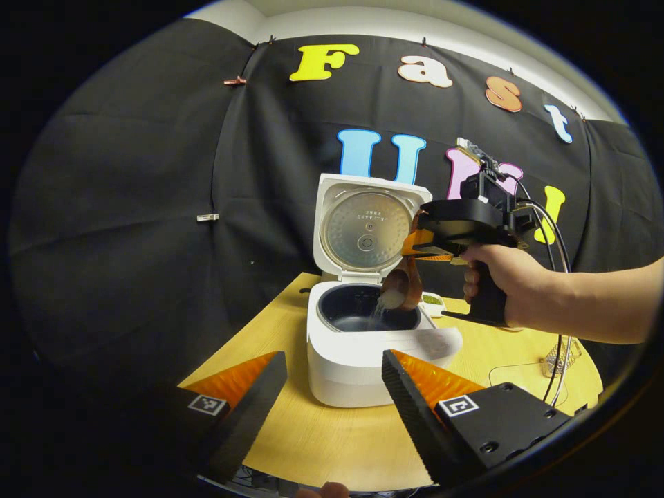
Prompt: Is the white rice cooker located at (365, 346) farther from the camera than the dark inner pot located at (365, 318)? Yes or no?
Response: no

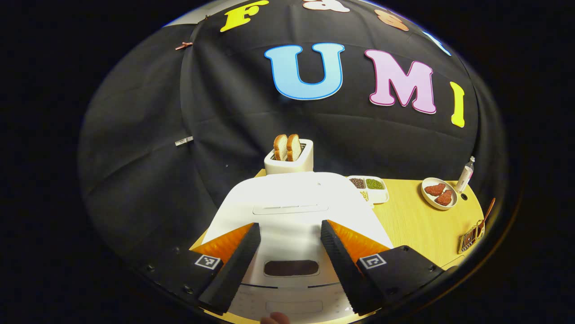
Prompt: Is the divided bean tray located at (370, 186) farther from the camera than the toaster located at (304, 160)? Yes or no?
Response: yes

